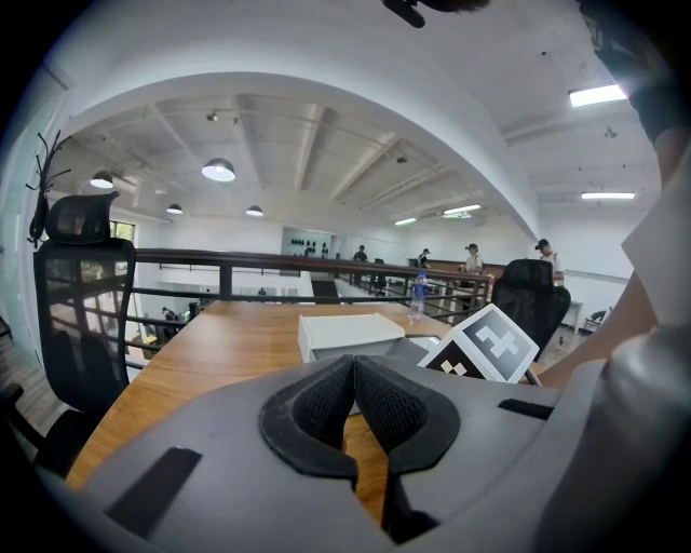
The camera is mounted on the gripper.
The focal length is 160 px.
Q: Measure how far pixel (255, 180) and pixel (388, 154) are from each other. Answer in centimeters.
A: 433
Q: nearer the camera? pixel (433, 306) or pixel (233, 202)
A: pixel (433, 306)
Q: What's the camera's distance to pixel (388, 154)? Answer in centimeters.
A: 321
Q: Out of pixel (255, 180) and pixel (275, 322), which one is the farther away?
A: pixel (255, 180)
Q: Need depth of pixel (351, 189) from the camera. Answer in centimeters.
A: 518
